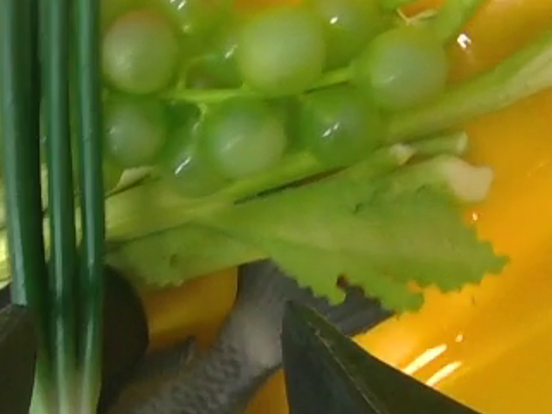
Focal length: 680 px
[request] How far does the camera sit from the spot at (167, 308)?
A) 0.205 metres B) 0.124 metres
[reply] A) 0.205 metres
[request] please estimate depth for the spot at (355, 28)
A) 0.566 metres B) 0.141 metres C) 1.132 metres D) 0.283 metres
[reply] B) 0.141 metres
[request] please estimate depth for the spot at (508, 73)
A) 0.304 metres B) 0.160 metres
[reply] B) 0.160 metres
